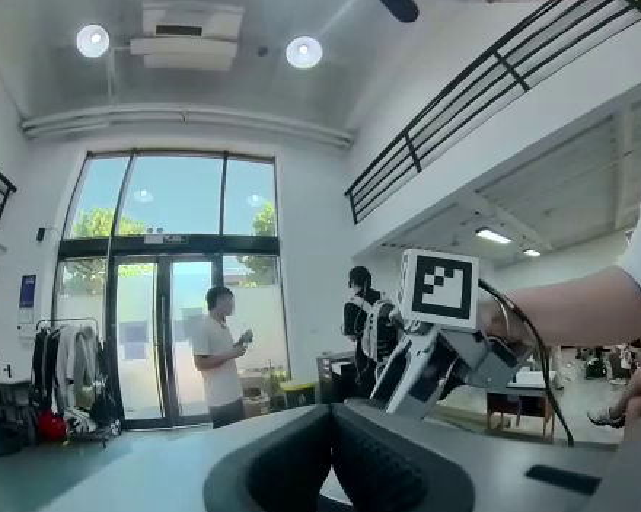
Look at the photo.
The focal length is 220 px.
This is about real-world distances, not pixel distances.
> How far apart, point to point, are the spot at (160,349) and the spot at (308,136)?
4.76 metres
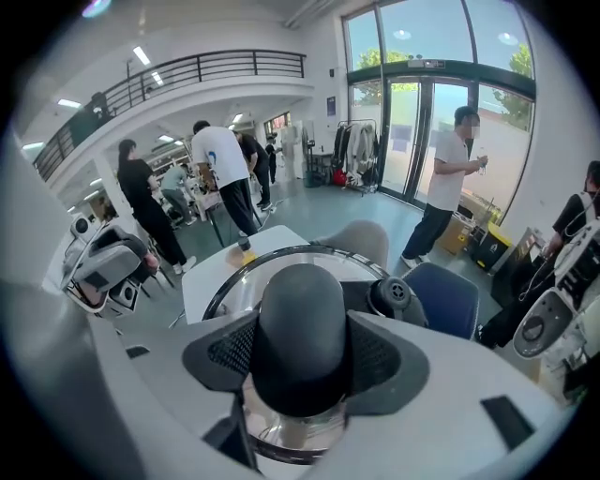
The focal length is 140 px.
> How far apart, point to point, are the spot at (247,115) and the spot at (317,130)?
3.61 metres
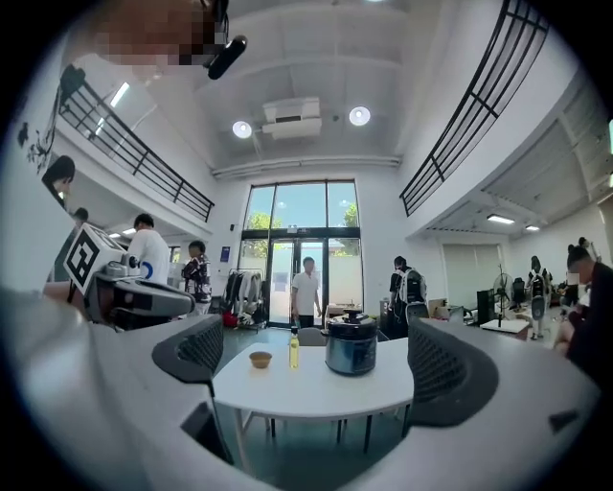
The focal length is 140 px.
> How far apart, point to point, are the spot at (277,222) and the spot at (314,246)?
1.56 metres
